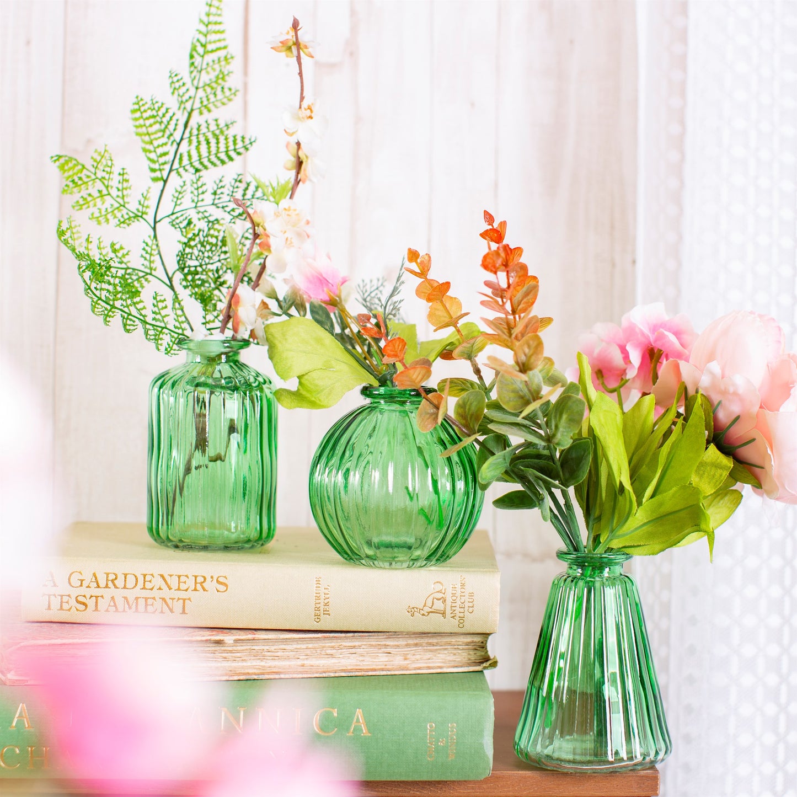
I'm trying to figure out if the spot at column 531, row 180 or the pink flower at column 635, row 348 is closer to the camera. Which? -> The pink flower at column 635, row 348.
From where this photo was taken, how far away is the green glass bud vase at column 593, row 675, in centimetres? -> Around 57.2 centimetres.
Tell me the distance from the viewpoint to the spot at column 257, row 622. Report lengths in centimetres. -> Around 58.5 centimetres.
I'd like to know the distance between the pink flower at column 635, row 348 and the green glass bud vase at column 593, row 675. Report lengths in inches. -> Around 6.1 inches.
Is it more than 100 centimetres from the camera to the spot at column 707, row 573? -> Nope.
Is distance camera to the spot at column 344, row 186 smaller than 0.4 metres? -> Nope.
